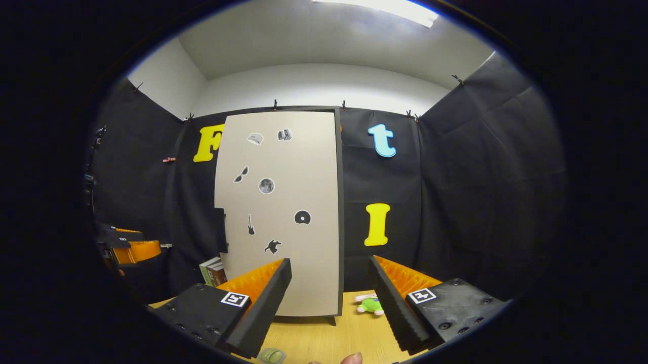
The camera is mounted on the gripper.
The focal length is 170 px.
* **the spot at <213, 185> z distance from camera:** 91.8 cm
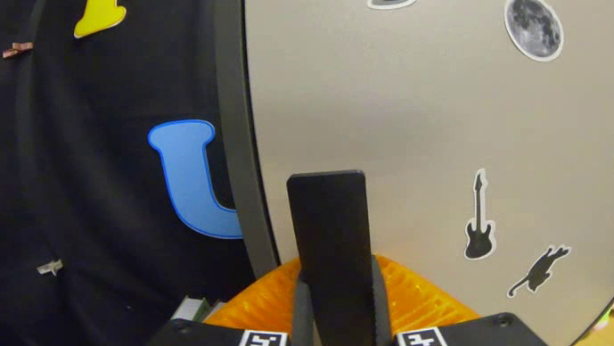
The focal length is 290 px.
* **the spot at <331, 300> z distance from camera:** 11.7 cm
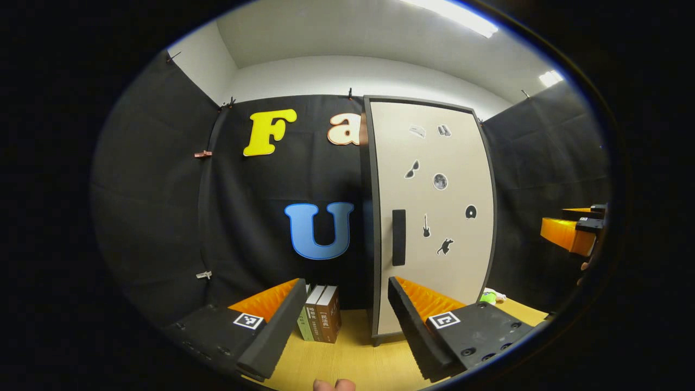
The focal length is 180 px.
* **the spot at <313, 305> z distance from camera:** 46.7 cm
